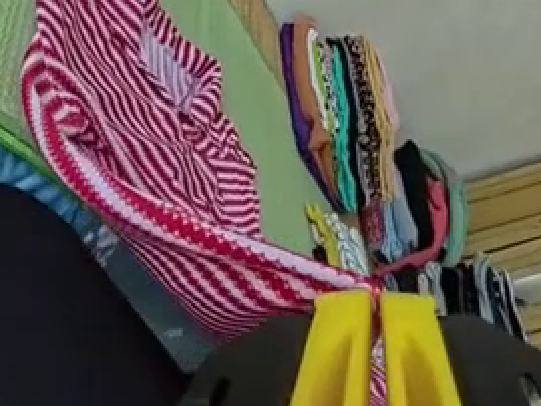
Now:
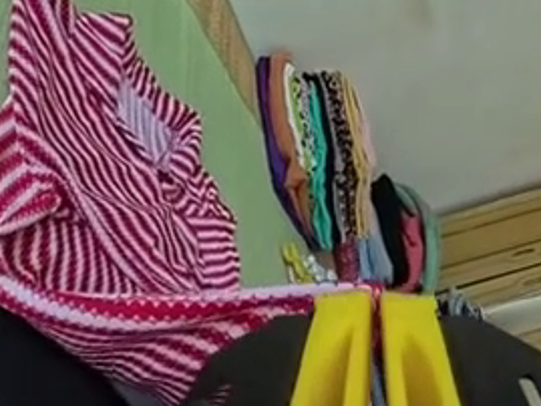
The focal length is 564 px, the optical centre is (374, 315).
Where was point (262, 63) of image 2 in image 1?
[285, 29]
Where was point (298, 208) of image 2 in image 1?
[322, 168]
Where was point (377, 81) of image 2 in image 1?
[399, 44]
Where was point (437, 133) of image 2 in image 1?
[462, 98]
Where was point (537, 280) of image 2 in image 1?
out of view
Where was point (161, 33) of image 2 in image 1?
out of view
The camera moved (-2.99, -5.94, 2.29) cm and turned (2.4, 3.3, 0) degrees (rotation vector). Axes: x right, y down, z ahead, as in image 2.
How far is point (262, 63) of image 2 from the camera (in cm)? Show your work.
Same point in image 1: (285, 29)
Lens distortion: too large to triangulate
Estimated depth ≈ 189.8 cm
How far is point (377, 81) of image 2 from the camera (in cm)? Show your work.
Same point in image 1: (399, 44)
Lens distortion: too large to triangulate
Estimated depth ≈ 221.6 cm
